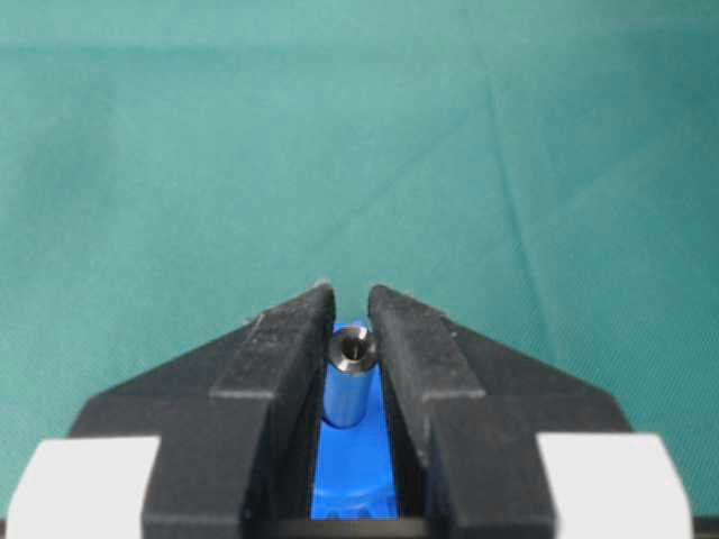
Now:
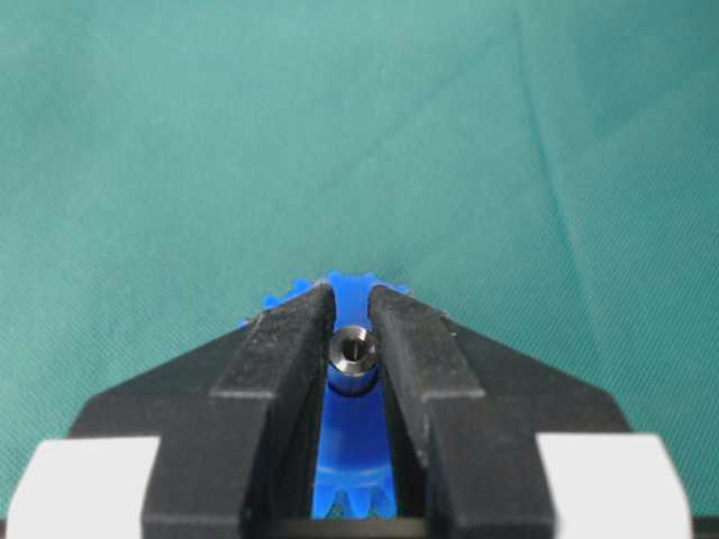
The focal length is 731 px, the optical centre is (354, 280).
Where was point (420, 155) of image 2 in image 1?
[404, 215]
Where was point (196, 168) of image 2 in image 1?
[205, 228]
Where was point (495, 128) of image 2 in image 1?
[471, 191]
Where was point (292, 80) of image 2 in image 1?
[290, 149]
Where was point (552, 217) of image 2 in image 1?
[521, 270]
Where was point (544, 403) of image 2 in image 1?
on the gripper
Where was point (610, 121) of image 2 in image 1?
[573, 185]
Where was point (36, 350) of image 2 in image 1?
[63, 390]
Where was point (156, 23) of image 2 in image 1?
[170, 98]
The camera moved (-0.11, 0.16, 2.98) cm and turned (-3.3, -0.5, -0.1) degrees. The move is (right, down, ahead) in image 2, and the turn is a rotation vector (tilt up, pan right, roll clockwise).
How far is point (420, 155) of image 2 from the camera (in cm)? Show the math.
Match in image 1: (404, 215)
Lens distortion: small
Corrected for the turn = (404, 215) rotated by (3.3, 0.5, 0.1) degrees = (411, 172)
Shift in y = 172 - 155 = 17 px
Pixels from centre = 172 - 280 = -108 px
Depth = (focal length * move down - pixels from centre * move ahead) / shift = (731 * 0.16 - (-108) * 2.98) / 17 = (116.96 - (-321.84)) / 17 = 438.8 / 17 = 25.8 cm
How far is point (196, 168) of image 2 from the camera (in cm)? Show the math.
Match in image 1: (205, 228)
Lens distortion: small
Corrected for the turn = (205, 228) rotated by (3.3, 0.5, 0.1) degrees = (211, 185)
Shift in y = 185 - 168 = 17 px
Pixels from centre = 185 - 280 = -95 px
Depth = (focal length * move down - pixels from centre * move ahead) / shift = (731 * 0.16 - (-95) * 2.98) / 17 = (116.96 - (-283.1)) / 17 = 400.06 / 17 = 23.5 cm
